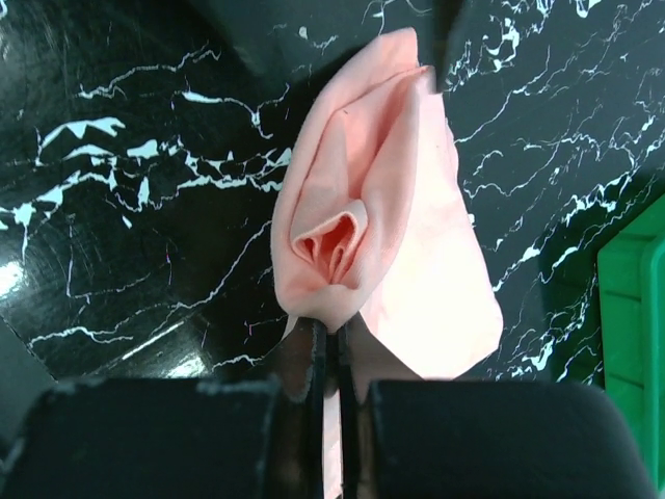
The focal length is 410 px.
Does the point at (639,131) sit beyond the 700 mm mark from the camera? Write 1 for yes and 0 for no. 0
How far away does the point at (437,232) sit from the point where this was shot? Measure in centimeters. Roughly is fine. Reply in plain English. The camera is separated from the point at (437,232) by 27 cm.
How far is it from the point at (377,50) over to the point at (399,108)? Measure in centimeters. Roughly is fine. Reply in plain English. The real-world distance between the point at (377,50) and the point at (399,108) is approximately 5 cm.
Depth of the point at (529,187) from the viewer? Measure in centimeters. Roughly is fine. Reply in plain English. The depth of the point at (529,187) is 37 cm.
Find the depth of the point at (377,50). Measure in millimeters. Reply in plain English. The point at (377,50) sits 238 mm from the camera.
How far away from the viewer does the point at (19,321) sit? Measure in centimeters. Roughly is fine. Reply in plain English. From the lens, the point at (19,321) is about 18 cm away.
